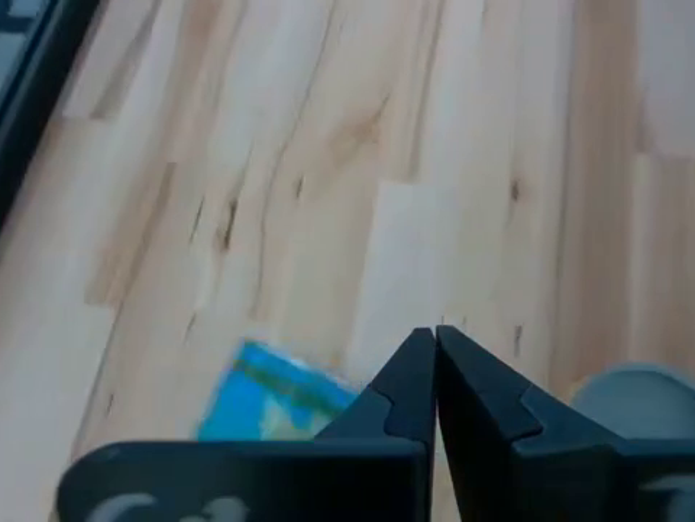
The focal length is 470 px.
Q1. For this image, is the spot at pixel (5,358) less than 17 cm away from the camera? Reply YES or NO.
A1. NO

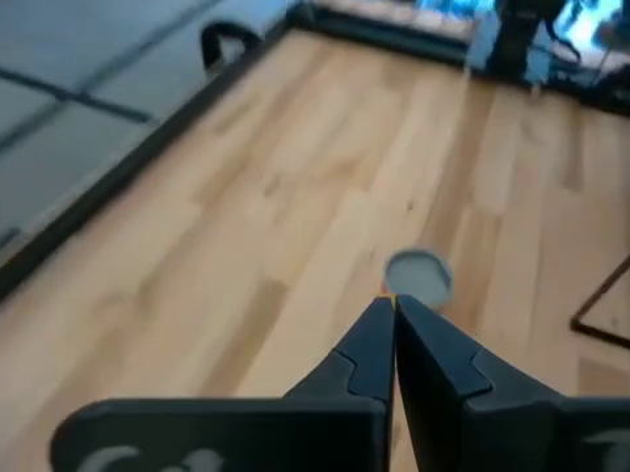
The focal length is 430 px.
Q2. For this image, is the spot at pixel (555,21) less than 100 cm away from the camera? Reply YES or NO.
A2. YES

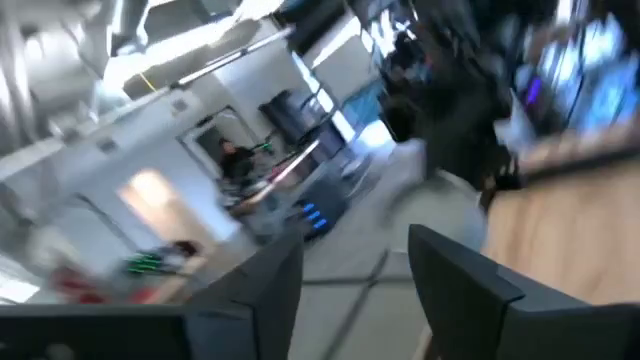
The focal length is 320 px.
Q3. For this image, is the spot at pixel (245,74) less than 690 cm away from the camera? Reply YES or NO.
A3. YES

